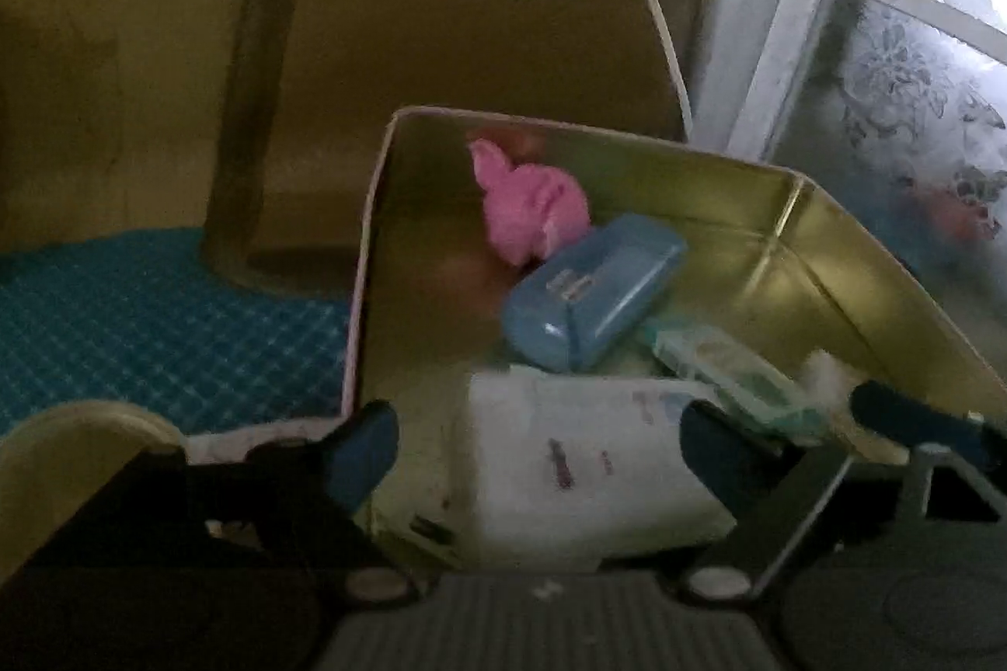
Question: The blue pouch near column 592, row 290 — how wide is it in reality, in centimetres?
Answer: 5.3cm

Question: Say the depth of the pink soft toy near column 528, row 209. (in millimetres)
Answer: 301mm

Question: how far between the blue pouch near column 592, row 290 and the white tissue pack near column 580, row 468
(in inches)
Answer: 4.7in

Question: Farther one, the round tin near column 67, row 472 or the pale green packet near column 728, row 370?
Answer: the pale green packet

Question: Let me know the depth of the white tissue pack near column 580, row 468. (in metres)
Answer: 0.163m

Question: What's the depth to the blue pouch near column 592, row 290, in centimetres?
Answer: 27.2cm

